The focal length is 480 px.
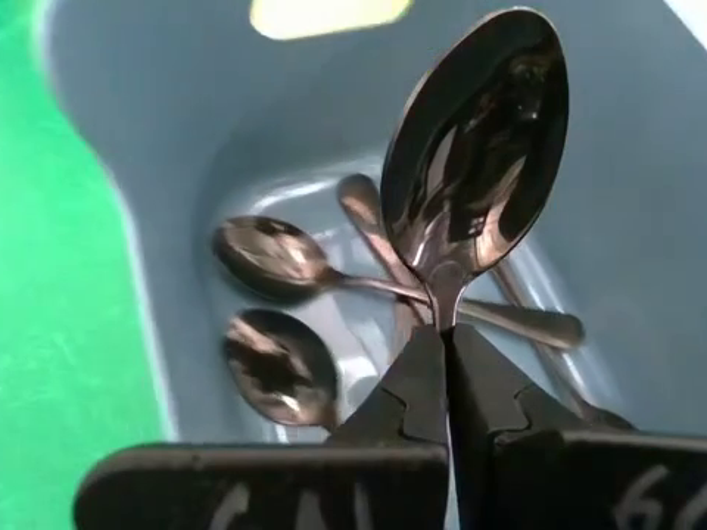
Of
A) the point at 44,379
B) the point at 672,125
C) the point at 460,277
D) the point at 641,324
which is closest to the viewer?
the point at 460,277

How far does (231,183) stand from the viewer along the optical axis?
22.7 cm

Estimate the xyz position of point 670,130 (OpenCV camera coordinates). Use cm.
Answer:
(10.9, -4.6, 15.7)

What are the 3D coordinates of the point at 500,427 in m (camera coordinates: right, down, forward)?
(0.019, 0.022, 0.062)

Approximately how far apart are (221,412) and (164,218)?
7.5 cm

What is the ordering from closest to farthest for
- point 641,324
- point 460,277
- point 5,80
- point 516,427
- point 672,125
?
point 516,427 → point 460,277 → point 672,125 → point 641,324 → point 5,80

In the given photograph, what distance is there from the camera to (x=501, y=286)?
0.225 m

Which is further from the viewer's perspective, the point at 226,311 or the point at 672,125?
the point at 226,311

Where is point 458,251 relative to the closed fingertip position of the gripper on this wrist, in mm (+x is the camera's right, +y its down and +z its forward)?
(7, -23, 2)

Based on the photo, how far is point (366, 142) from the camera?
0.798 ft

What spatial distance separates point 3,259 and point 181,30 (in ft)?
0.472

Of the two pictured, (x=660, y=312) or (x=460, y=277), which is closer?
(x=460, y=277)

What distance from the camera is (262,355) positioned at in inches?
7.91

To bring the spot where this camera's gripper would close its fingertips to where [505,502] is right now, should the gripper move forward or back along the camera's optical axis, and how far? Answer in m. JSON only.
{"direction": "back", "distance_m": 0.049}

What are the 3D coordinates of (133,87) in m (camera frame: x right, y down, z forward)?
(-0.071, -0.057, 0.159)

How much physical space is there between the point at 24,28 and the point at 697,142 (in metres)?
0.348

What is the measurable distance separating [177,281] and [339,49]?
113 mm

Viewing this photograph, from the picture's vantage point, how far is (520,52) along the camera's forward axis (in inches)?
3.86

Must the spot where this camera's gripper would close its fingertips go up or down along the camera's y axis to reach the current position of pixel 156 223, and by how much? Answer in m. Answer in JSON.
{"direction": "up", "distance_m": 0.034}

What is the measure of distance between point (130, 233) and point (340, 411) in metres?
0.107

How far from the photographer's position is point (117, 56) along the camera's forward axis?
0.491 ft

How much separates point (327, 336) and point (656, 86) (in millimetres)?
159

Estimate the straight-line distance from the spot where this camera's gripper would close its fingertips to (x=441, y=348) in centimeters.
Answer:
1.9

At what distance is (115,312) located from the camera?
0.723 feet

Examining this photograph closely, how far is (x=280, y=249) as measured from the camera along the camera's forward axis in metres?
0.218

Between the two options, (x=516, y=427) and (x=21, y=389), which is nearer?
(x=516, y=427)

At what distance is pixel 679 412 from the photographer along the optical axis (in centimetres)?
17.1
